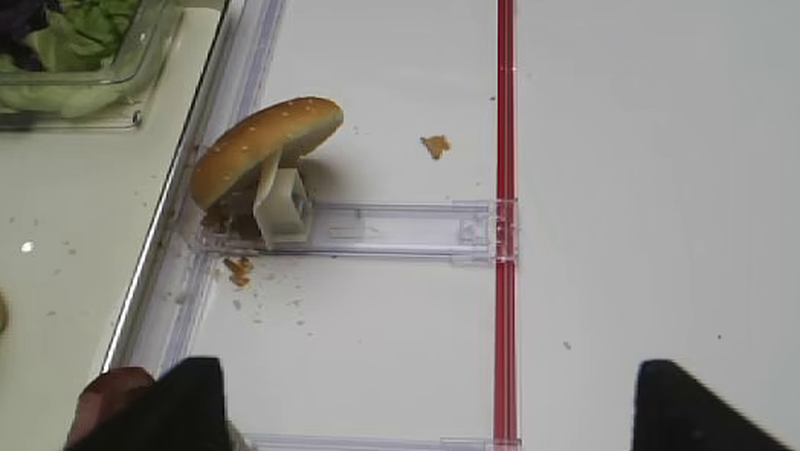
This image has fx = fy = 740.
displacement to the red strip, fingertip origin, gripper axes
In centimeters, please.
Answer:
3.6 cm to the right, 14.6 cm down and 18.2 cm forward to get there.
